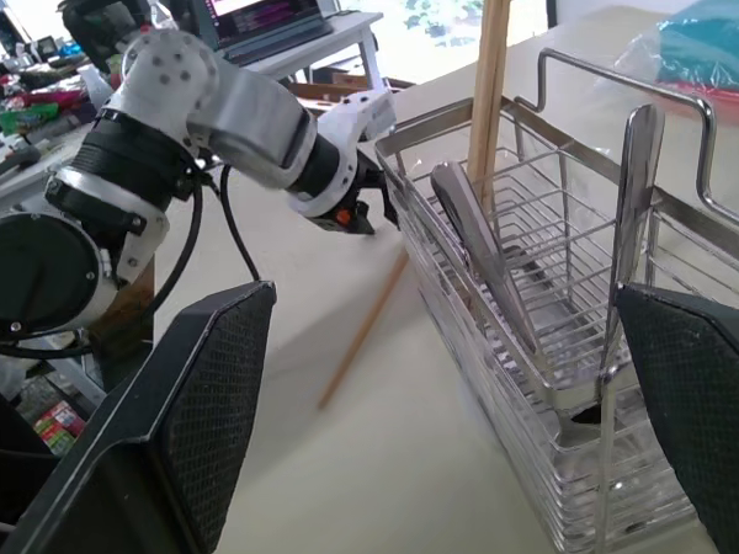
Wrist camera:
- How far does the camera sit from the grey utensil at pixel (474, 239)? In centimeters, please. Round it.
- 18 cm.
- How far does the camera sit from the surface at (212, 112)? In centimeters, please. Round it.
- 30 cm.
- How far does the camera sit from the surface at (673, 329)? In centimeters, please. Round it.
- 8 cm.
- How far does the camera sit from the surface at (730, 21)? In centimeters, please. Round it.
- 47 cm.
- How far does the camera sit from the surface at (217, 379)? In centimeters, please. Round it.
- 7 cm.
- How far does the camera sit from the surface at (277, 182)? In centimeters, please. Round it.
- 35 cm.
